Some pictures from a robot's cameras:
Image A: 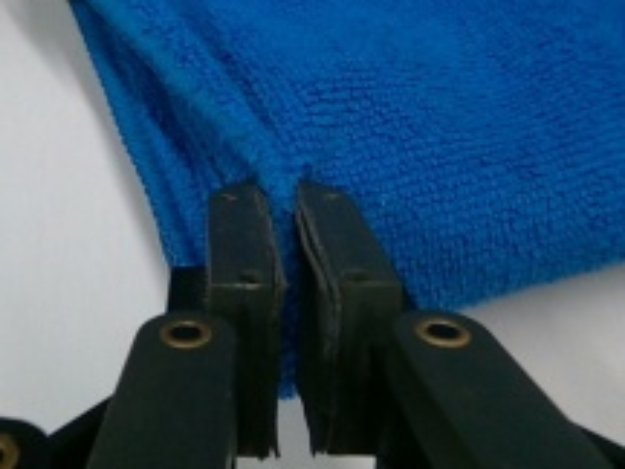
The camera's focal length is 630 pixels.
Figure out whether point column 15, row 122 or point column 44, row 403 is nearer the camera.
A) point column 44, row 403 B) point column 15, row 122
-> A
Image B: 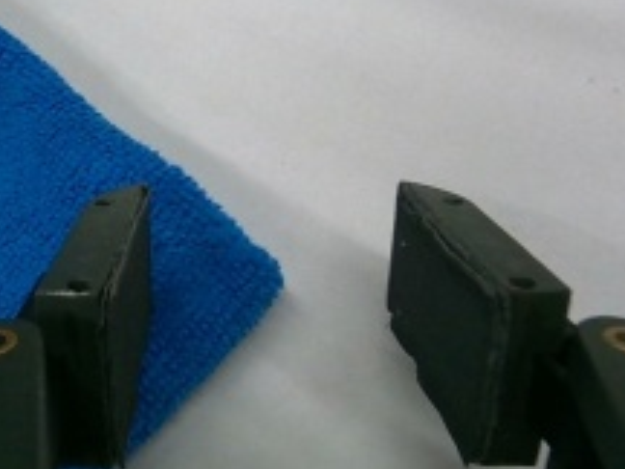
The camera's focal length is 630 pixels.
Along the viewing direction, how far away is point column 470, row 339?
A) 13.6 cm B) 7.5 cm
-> B
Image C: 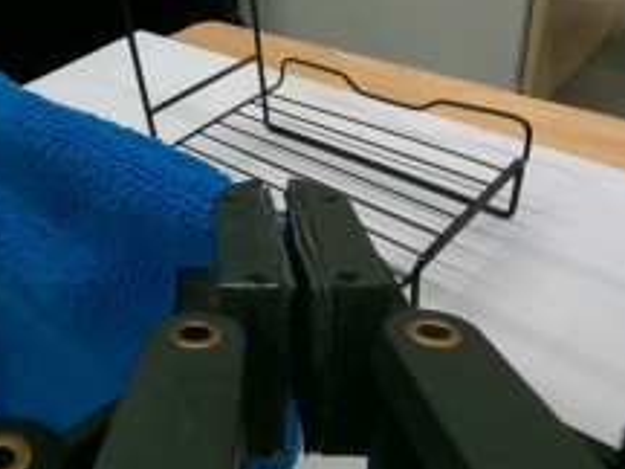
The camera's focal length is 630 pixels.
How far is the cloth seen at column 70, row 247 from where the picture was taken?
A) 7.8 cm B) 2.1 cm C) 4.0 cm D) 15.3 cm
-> D
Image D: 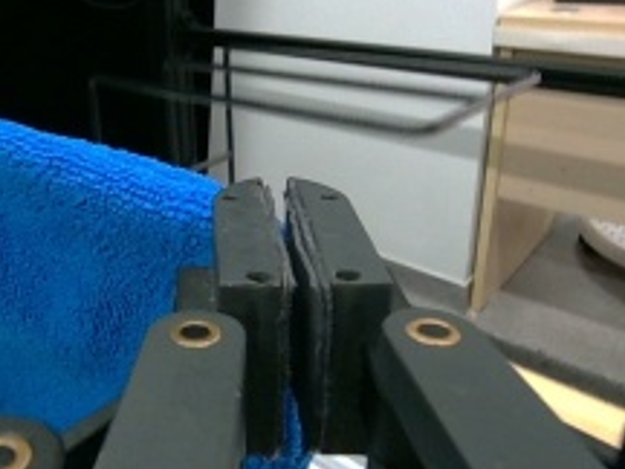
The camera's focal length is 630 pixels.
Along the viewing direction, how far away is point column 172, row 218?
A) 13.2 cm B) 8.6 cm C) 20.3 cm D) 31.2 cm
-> A
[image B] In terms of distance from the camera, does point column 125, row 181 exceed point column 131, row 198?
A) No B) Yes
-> B
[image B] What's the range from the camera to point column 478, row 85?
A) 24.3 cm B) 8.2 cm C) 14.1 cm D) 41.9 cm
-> C
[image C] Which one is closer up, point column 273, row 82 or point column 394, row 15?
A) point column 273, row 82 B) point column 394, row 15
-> A
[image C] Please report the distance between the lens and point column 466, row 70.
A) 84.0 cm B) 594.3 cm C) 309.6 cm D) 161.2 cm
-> D
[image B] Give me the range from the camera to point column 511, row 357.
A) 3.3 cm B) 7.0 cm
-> B
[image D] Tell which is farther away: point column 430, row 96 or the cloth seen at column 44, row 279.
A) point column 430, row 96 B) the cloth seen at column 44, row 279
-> A
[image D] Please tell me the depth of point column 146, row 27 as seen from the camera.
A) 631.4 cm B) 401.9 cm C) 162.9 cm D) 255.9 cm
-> C
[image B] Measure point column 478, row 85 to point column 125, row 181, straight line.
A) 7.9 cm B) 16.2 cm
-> A
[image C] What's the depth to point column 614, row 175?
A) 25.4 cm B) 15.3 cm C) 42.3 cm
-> C
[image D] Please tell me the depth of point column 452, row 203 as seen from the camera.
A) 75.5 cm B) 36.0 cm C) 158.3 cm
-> C
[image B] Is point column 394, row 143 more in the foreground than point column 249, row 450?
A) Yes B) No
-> B
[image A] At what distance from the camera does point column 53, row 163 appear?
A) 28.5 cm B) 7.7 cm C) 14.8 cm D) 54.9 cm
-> C
